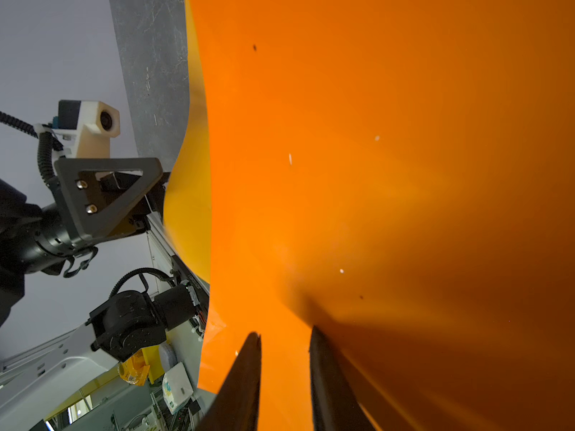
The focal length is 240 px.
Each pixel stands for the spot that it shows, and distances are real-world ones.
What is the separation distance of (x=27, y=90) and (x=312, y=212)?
62.1 cm

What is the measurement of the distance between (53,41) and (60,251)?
40.7cm

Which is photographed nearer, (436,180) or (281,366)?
(436,180)

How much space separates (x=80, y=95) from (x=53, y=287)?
0.437 m

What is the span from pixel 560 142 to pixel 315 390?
0.262ft

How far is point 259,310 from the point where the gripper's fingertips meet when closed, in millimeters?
25

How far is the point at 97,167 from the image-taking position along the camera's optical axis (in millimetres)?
199

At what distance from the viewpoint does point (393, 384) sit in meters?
0.079

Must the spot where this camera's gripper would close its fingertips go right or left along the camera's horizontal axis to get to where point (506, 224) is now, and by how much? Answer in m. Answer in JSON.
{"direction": "right", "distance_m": 0.046}

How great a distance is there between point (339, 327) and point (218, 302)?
0.080 m

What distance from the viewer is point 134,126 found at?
51.0 cm

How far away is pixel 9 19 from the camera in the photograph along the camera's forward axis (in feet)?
1.247

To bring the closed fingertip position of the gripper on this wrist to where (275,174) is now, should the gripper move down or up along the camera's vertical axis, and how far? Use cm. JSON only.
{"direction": "up", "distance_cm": 6.0}

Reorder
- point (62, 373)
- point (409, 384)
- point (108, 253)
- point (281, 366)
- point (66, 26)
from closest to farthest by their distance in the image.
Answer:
point (409, 384)
point (281, 366)
point (62, 373)
point (66, 26)
point (108, 253)

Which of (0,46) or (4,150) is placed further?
(4,150)

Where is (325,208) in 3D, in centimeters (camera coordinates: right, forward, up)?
(1.2, 7.3, 0.2)

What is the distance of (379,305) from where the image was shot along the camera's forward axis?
0.255 feet

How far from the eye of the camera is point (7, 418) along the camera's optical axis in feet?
0.970

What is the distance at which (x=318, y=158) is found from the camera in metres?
0.067

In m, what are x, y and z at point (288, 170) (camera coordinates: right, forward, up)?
(0.000, 0.075, 0.013)

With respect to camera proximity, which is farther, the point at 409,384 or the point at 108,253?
the point at 108,253

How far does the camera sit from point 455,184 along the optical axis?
5.1 cm

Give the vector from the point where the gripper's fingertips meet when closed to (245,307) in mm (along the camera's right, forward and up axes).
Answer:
(-19, 29, 3)

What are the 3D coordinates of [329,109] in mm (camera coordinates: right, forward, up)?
(10, 60, 25)

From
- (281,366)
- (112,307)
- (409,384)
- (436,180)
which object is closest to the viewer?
(436,180)

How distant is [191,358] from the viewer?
2.068 ft

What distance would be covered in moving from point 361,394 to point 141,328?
0.381m
